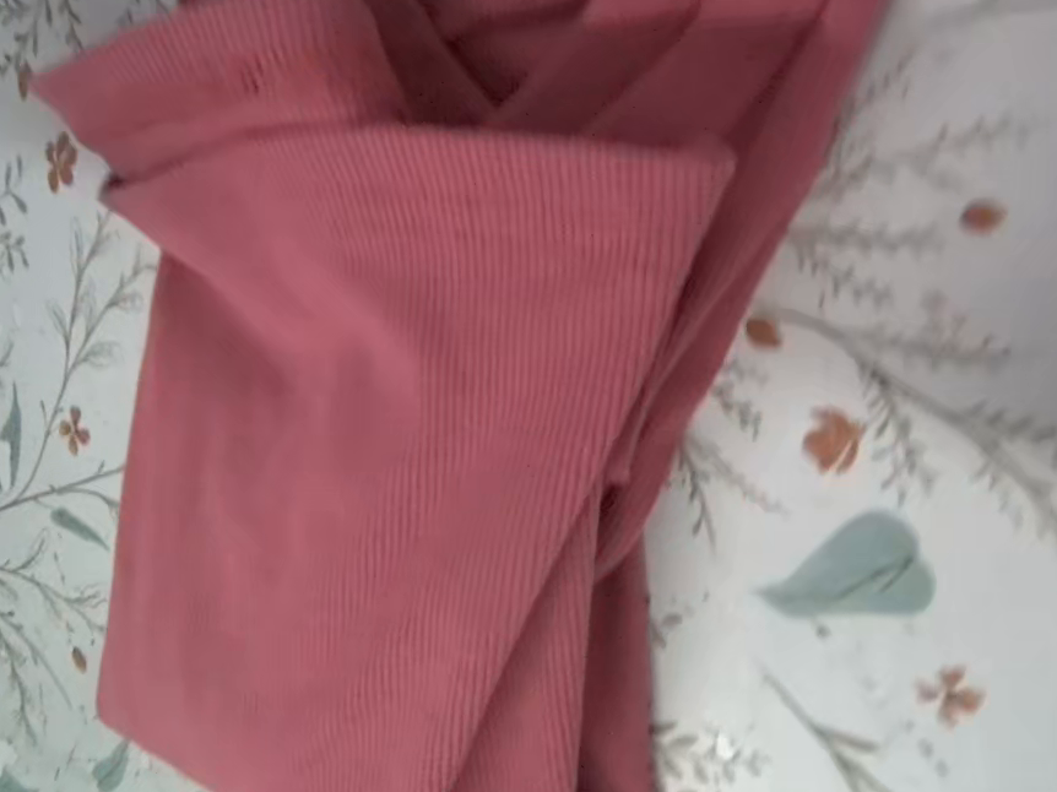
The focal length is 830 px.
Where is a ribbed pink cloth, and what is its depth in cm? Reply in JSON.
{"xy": [459, 136], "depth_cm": 14.9}
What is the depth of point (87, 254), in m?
0.260
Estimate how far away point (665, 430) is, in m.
0.172
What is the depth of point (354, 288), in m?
0.164
